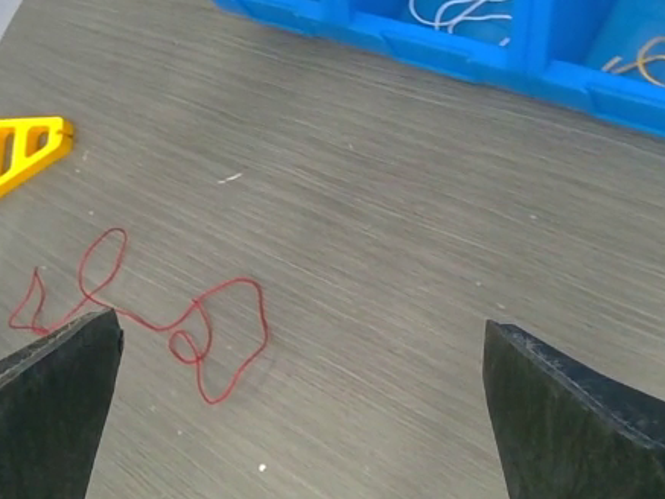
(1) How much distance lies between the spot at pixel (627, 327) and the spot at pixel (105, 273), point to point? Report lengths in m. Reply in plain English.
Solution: The distance separating the spot at pixel (627, 327) and the spot at pixel (105, 273) is roughly 0.436 m.
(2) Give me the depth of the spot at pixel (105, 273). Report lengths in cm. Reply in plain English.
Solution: Seen from the camera, the spot at pixel (105, 273) lies at a depth of 60.0 cm.
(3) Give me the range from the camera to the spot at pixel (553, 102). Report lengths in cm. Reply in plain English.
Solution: The spot at pixel (553, 102) lies at roughly 46.5 cm from the camera.
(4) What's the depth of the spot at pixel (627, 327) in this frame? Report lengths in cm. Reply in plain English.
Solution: From where the picture was taken, the spot at pixel (627, 327) is about 40.4 cm away.
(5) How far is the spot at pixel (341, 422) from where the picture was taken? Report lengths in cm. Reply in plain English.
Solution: Seen from the camera, the spot at pixel (341, 422) lies at a depth of 46.3 cm.
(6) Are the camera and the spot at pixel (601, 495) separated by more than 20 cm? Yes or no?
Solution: no
